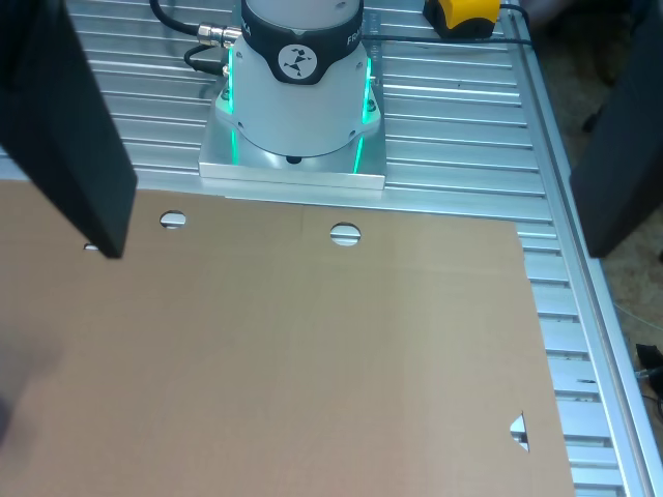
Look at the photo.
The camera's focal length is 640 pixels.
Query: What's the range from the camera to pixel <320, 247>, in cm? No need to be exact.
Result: ~63 cm
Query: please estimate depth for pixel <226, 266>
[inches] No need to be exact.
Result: ~24 in
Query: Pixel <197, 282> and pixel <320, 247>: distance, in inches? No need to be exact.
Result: ~5 in
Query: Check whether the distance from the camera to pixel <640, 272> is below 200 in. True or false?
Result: true
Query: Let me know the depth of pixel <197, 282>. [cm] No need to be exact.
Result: ~59 cm
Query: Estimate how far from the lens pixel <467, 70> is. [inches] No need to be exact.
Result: ~34 in
